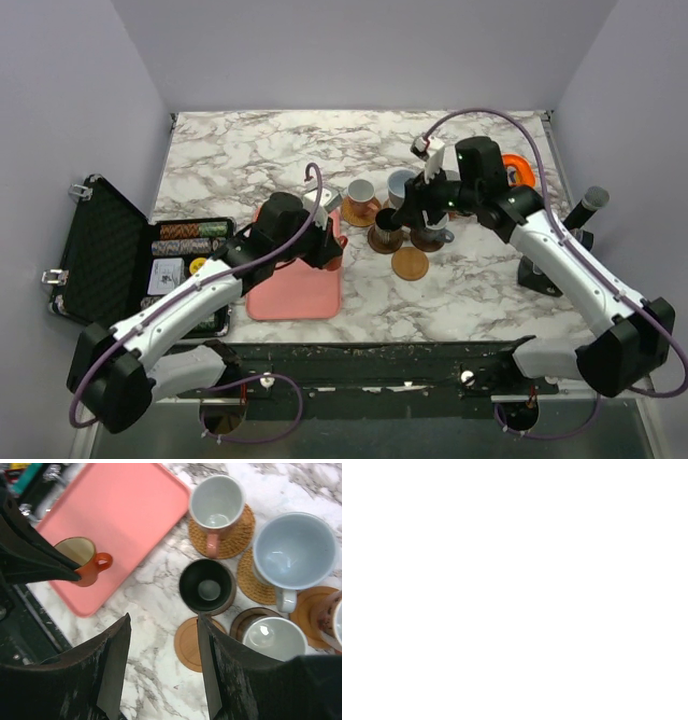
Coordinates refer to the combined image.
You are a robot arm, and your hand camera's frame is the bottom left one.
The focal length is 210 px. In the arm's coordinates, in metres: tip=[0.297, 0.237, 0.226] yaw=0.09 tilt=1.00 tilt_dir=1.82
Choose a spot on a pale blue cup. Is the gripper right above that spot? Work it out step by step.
Pale blue cup: at (294, 551)
Going straight down, the gripper lands at: (197, 617)
Gap right in the image: about 0.135 m
Gap up in the image: about 0.084 m
Image right, in the arm's axes = (cos(yaw), sin(yaw)) = (cos(0.09), sin(0.09)) = (0.996, 0.090)
Image up, in the arm's axes = (-sin(yaw), cos(yaw)) = (-0.090, 0.996)
Move = gap right * image right + gap up * image up = 0.135 * (0.996, 0.090) + 0.084 * (-0.090, 0.996) = (0.127, 0.096) m
New position = tip + move = (0.297, 0.237) + (0.127, 0.096) = (0.424, 0.333) m
Length of the move = sqrt(0.127^2 + 0.096^2) = 0.159 m
Lined up (within 0.02 m)? 0.159 >= 0.02, so no
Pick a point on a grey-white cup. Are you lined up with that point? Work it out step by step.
Grey-white cup: at (272, 636)
Going straight down, the gripper lands at: (197, 617)
Gap right in the image: about 0.108 m
Gap up in the image: about -0.028 m
Image right, in the arm's axes = (cos(yaw), sin(yaw)) = (cos(0.09), sin(0.09)) = (0.996, 0.090)
Image up, in the arm's axes = (-sin(yaw), cos(yaw)) = (-0.090, 0.996)
Move = gap right * image right + gap up * image up = 0.108 * (0.996, 0.090) + (-0.028) * (-0.090, 0.996) = (0.110, -0.018) m
New position = tip + move = (0.297, 0.237) + (0.110, -0.018) = (0.407, 0.219) m
Length of the move = sqrt(0.110^2 + (-0.018)^2) = 0.111 m
Lined up (within 0.02 m)? 0.111 >= 0.02, so no
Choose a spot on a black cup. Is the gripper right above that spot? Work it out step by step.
Black cup: at (208, 586)
Going straight down, the gripper lands at: (197, 617)
Gap right in the image: about 0.020 m
Gap up in the image: about 0.049 m
Image right, in the arm's axes = (cos(yaw), sin(yaw)) = (cos(0.09), sin(0.09)) = (0.996, 0.090)
Image up, in the arm's axes = (-sin(yaw), cos(yaw)) = (-0.090, 0.996)
Move = gap right * image right + gap up * image up = 0.020 * (0.996, 0.090) + 0.049 * (-0.090, 0.996) = (0.016, 0.051) m
New position = tip + move = (0.297, 0.237) + (0.016, 0.051) = (0.313, 0.288) m
Length of the move = sqrt(0.016^2 + 0.051^2) = 0.053 m
Lined up (within 0.02 m)? 0.053 >= 0.02, so no
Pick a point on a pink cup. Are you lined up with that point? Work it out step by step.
Pink cup: at (216, 503)
Going straight down, the gripper lands at: (197, 617)
Gap right in the image: about 0.039 m
Gap up in the image: about 0.161 m
Image right, in the arm's axes = (cos(yaw), sin(yaw)) = (cos(0.09), sin(0.09)) = (0.996, 0.090)
Image up, in the arm's axes = (-sin(yaw), cos(yaw)) = (-0.090, 0.996)
Move = gap right * image right + gap up * image up = 0.039 * (0.996, 0.090) + 0.161 * (-0.090, 0.996) = (0.024, 0.164) m
New position = tip + move = (0.297, 0.237) + (0.024, 0.164) = (0.321, 0.401) m
Length of the move = sqrt(0.024^2 + 0.164^2) = 0.166 m
Lined up (within 0.02 m)? 0.166 >= 0.02, so no
